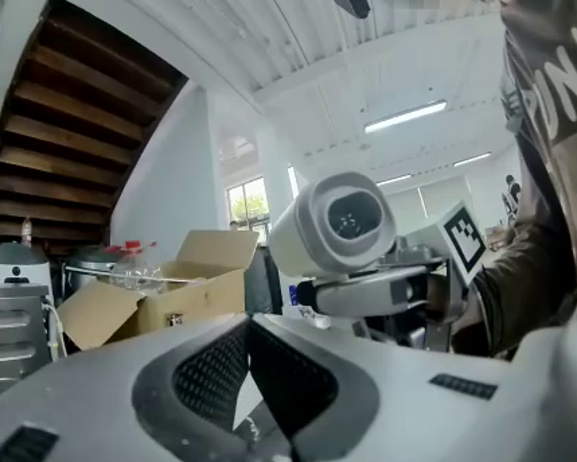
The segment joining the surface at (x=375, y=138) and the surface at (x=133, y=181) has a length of 12.7 feet.
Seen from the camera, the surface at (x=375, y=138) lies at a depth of 11.3 feet.
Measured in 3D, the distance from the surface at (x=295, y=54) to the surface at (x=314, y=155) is 7.3 feet.
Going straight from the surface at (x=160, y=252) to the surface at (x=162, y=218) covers 1.0 feet.
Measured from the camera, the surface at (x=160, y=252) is 5.0 feet away.
